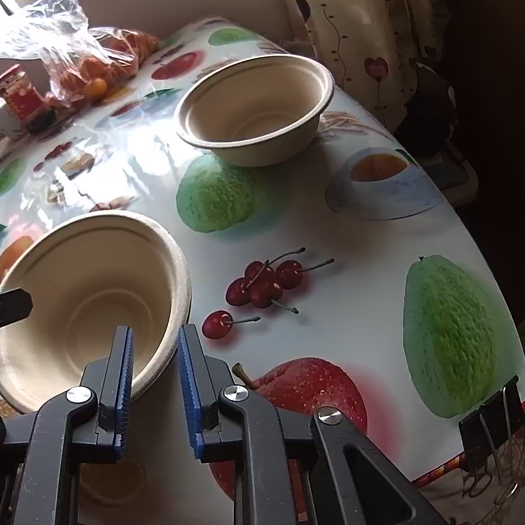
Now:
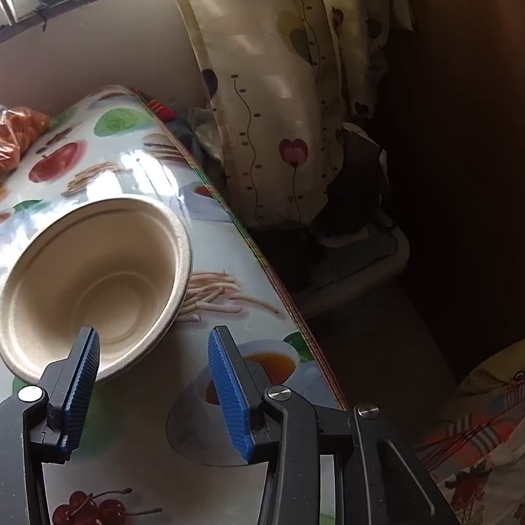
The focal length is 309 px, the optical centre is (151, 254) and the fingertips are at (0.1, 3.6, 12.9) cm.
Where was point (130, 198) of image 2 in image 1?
[272, 56]
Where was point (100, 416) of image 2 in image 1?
[268, 199]
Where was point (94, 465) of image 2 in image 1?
[268, 235]
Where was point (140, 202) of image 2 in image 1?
[284, 57]
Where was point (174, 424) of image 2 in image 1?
[331, 196]
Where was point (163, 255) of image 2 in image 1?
[305, 91]
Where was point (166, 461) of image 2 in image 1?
[331, 221]
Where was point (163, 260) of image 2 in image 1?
[305, 95]
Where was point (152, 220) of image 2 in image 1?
[295, 69]
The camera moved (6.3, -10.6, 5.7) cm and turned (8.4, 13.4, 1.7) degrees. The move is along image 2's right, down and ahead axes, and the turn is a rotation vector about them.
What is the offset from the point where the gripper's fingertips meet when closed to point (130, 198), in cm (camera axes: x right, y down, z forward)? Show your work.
In image 1: (272, 56)
Lens distortion: too large to triangulate
Estimated depth ≈ 19.8 cm
Right of the camera = (x - centre x) * depth / focal length = (130 - 151) * 19.8 / 309 = -1.3 cm
Down from the camera = (y - centre y) * depth / focal length = (198 - 254) * 19.8 / 309 = -3.6 cm
From the fingertips = (right, down, depth) - fingertips = (-1.3, -3.6, 19.8) - (0.1, 3.6, 12.9) = (-1.4, -7.2, 6.9) cm
Between the fingers? no
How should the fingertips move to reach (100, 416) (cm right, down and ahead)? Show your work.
In image 1: (268, 199)
Lens distortion: too large to triangulate
Estimated depth ≈ 16.5 cm
Right of the camera ≈ -3.1 cm
Down from the camera ≈ 9.7 cm
From the fingertips = (right, down, depth) - fingertips = (-3.1, 9.7, 16.5) - (0.1, 3.6, 12.9) = (-3.2, 6.1, 3.6) cm
Between the fingers? no
